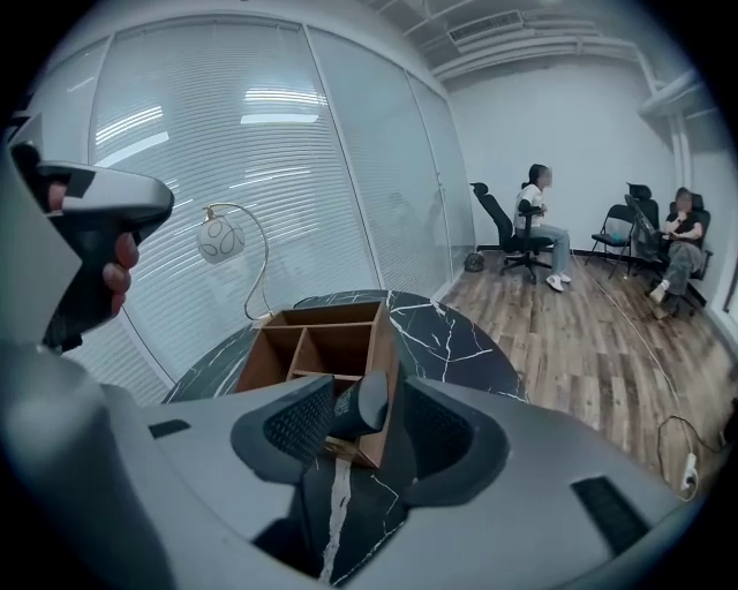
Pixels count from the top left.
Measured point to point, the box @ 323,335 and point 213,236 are 15 inches apart.
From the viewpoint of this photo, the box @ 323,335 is 8 inches away.
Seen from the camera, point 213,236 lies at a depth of 13 inches.
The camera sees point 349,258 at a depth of 34 inches.
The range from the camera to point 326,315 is 10 inches.
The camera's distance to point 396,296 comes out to 18 inches.
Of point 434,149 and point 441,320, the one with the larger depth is point 434,149.
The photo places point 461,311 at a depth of 53 inches.
